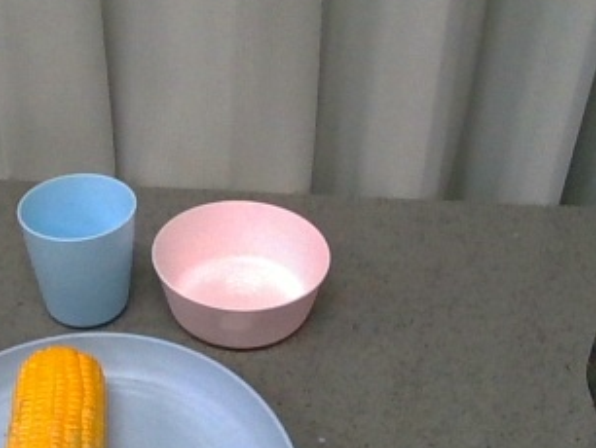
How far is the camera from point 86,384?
16.54 inches

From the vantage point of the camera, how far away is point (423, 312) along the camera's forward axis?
1.839ft

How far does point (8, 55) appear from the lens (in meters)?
0.583

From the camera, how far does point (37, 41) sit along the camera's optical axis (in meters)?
0.578

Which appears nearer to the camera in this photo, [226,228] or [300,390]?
[300,390]

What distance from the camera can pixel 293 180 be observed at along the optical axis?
67.9 centimetres

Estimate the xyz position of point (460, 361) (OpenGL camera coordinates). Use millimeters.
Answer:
(102, -87, -523)

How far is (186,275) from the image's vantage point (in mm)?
555

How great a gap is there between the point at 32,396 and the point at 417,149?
388 millimetres

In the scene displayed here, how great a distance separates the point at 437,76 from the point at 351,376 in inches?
10.15

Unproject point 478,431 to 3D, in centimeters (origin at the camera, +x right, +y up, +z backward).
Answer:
(10.2, -11.9, -47.6)

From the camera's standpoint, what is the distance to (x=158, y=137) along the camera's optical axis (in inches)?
25.68

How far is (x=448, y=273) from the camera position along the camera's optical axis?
1.968 feet

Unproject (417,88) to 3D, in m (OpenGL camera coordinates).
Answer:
(0.094, 0.109, -0.634)

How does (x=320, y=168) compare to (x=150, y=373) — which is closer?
(x=150, y=373)

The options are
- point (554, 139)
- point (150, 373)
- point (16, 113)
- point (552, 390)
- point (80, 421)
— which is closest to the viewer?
point (80, 421)

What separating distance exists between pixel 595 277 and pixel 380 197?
0.176 meters

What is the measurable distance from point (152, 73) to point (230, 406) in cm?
29.3

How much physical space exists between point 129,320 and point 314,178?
240 millimetres

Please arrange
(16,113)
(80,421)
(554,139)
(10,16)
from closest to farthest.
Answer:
(80,421) < (10,16) < (16,113) < (554,139)

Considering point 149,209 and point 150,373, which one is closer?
point 150,373

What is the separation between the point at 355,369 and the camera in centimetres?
51.0

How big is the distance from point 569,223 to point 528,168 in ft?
0.181
